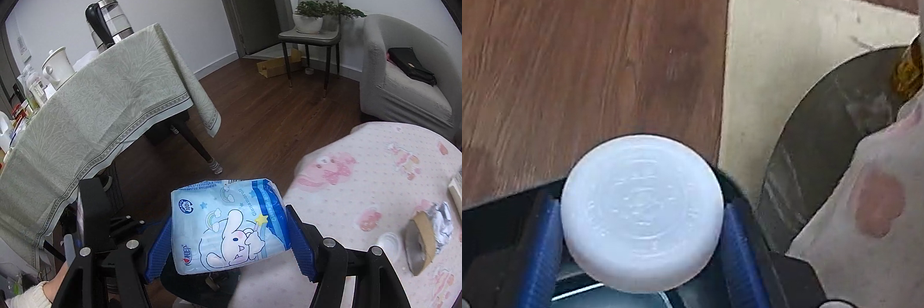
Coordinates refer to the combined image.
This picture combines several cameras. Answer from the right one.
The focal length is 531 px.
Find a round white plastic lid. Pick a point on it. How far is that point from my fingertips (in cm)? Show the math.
Where the fingertips would meet: at (639, 215), depth ≈ 13.1 cm
Round white plastic lid: at (643, 224), depth ≈ 12.1 cm
Forward = object depth − fingertip depth = 12.1 − 13.1 = -1.0 cm
Right of the fingertips ≈ 0.1 cm
Down from the fingertips ≈ 0.0 cm
Total distance = √(forward² + right² + down²) = √((-1.0)² + 0.1² + 0.0²) = 1.0 cm
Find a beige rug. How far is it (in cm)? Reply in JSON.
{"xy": [784, 59], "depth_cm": 71.6}
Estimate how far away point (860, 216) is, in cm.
19.3
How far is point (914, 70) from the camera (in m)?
0.506
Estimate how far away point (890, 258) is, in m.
0.190
